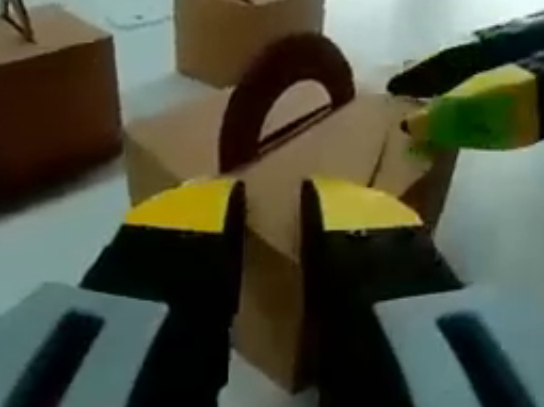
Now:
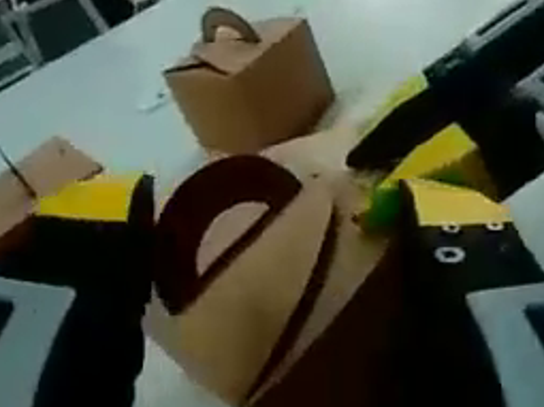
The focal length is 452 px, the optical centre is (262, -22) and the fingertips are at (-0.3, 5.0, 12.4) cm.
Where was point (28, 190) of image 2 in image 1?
[25, 37]
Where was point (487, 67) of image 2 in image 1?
[535, 36]
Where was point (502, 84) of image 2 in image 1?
out of view
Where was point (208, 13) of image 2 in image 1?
out of view
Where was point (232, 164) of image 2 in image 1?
[305, 43]
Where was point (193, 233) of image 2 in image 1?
[267, 93]
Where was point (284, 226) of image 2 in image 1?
[340, 121]
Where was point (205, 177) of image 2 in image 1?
[283, 48]
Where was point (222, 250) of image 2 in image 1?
[281, 126]
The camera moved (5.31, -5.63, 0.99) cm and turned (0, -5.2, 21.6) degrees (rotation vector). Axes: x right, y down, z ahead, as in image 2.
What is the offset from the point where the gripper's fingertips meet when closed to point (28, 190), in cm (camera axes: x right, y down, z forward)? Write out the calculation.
In image 1: (25, 37)
Lens distortion: too large to triangulate
Estimated depth ≈ 23.9 cm
Right of the camera ≈ -15.1 cm
Down from the camera ≈ 13.7 cm
Offset = (right, down, depth) - fingertips = (-15.1, 13.7, 23.9) - (-0.3, 5.0, 12.4) = (-14.8, 8.7, 11.5) cm
Between the fingers? no
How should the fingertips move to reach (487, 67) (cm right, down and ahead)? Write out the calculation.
In image 1: (535, 36)
Lens distortion: too large to triangulate
Estimated depth ≈ 16.3 cm
Right of the camera ≈ 9.0 cm
Down from the camera ≈ 3.6 cm
Offset = (right, down, depth) - fingertips = (9.0, 3.6, 16.3) - (-0.3, 5.0, 12.4) = (9.3, -1.4, 3.9) cm
Between the fingers? no
